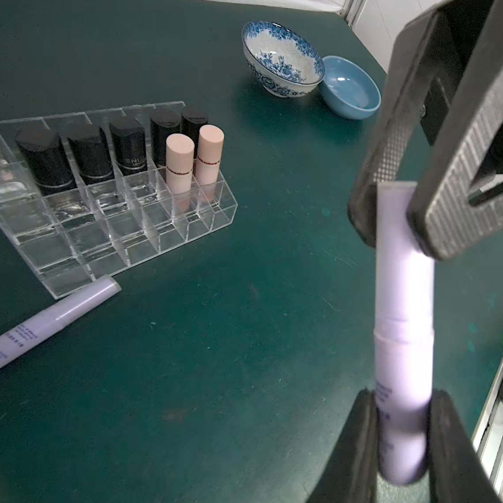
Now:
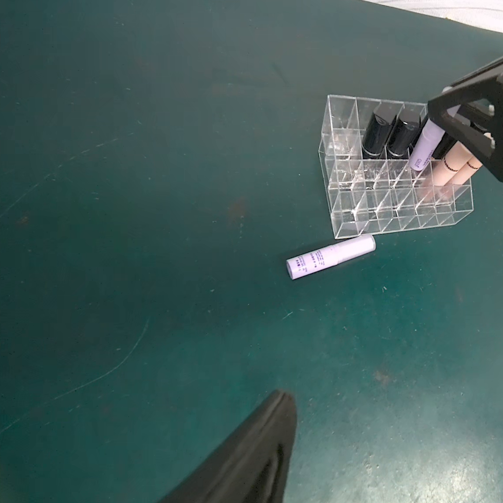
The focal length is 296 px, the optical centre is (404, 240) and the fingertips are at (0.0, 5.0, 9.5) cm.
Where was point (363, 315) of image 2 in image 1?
[130, 365]
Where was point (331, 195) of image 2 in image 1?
[24, 250]
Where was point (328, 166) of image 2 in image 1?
[3, 216]
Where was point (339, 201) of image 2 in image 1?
[44, 253]
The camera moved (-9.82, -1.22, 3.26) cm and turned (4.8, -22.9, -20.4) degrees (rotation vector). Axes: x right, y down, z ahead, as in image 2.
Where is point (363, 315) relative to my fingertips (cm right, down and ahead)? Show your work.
In image 1: (130, 365)
Lens distortion: small
Corrected for the turn = (130, 365) rotated by (-4.8, 22.9, 20.4) degrees = (270, 297)
Disparity in x = 270 - 363 = -93 px
Pixels from centre = 270 - 404 = -134 px
Depth = (focal length * move right - pixels from centre * move ahead) / disparity = (296 * (-9.82) - (-134) * 3.26) / (-93) = (-2906.72 - (-436.84)) / (-93) = -2469.88 / (-93) = 26.6 cm
Right of the camera: about -3.7 cm
Down from the camera: about 6.3 cm
Offset = (right, down, depth) - fingertips = (-3.7, 6.3, 26.6) - (0.0, 5.0, 9.5) = (-3.7, 1.3, 17.1) cm
Between the fingers? no
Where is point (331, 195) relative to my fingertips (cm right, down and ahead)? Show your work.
In image 1: (24, 250)
Lens distortion: small
Corrected for the turn = (24, 250) rotated by (-4.8, 22.9, 20.4) degrees = (248, 192)
Disparity in x = 248 - 331 = -83 px
Pixels from centre = 248 - 404 = -156 px
Depth = (focal length * move right - pixels from centre * move ahead) / disparity = (296 * (-9.82) - (-156) * 3.26) / (-83) = (-2906.72 - (-508.56)) / (-83) = -2398.16 / (-83) = 28.9 cm
Right of the camera: about -7.1 cm
Down from the camera: about -4.1 cm
Offset = (right, down, depth) - fingertips = (-7.1, -4.1, 28.9) - (0.0, 5.0, 9.5) = (-7.1, -9.1, 19.4) cm
Between the fingers? no
